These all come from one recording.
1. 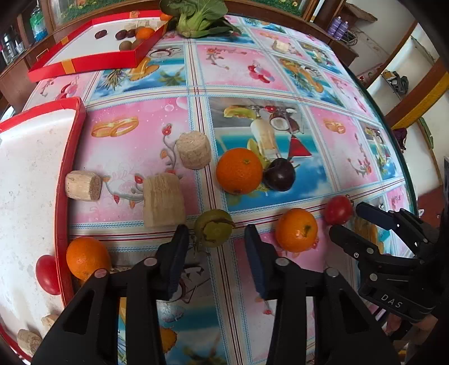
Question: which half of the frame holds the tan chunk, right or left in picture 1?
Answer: left

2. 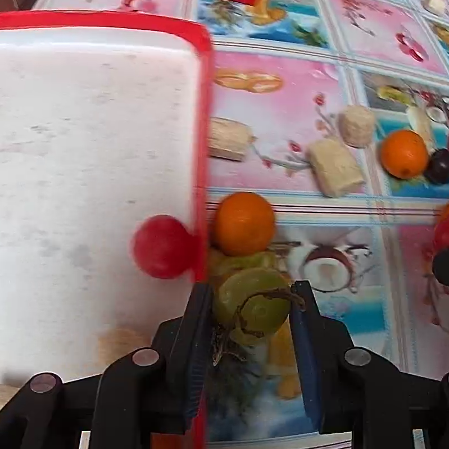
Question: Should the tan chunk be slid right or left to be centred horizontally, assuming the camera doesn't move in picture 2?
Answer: left

